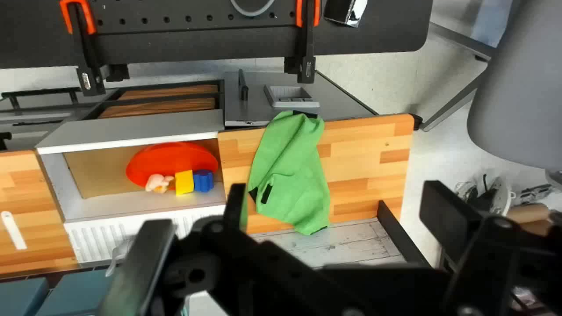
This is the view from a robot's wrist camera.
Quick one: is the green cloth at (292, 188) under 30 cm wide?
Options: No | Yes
Yes
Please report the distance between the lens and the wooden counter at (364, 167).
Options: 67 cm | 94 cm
67 cm
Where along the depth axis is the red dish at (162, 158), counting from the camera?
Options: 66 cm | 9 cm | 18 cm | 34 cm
66 cm
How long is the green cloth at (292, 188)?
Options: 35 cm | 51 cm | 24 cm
24 cm
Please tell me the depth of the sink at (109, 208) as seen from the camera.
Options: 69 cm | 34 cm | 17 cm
69 cm
